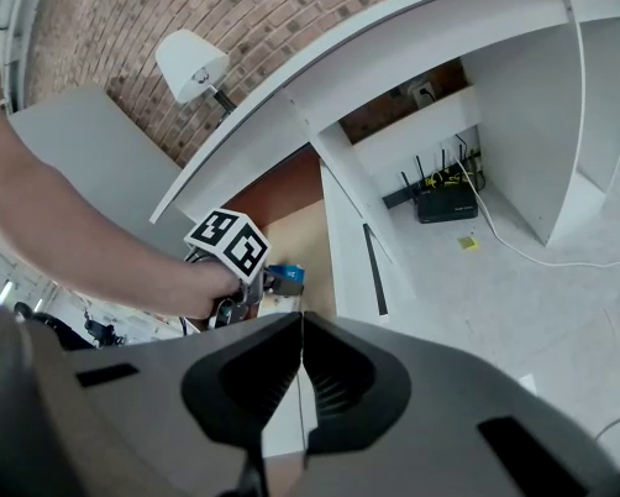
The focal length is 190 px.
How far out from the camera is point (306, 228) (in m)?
0.396

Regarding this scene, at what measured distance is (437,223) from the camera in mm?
701

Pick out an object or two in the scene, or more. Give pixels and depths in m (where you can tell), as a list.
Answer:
- black router (447, 203): 0.674 m
- glossy floor (531, 296)

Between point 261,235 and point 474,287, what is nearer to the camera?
point 261,235

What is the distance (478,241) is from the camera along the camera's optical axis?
1.833ft

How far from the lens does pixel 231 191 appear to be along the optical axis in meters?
0.313

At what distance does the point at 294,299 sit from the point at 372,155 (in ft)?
1.937

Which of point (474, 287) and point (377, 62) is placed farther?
point (474, 287)

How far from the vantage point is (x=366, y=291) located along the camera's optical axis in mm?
251

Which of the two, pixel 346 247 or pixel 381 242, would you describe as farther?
pixel 381 242

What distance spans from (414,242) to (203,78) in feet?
3.223

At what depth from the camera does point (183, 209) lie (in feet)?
1.159

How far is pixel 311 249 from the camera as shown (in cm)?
36.9

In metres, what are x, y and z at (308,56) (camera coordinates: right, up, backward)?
(-0.001, 0.167, -0.114)

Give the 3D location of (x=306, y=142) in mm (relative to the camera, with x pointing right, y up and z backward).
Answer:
(-4, 149, -239)

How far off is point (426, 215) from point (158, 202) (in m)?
1.137

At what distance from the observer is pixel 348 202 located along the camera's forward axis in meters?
0.309

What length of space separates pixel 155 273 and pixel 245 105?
19.6cm
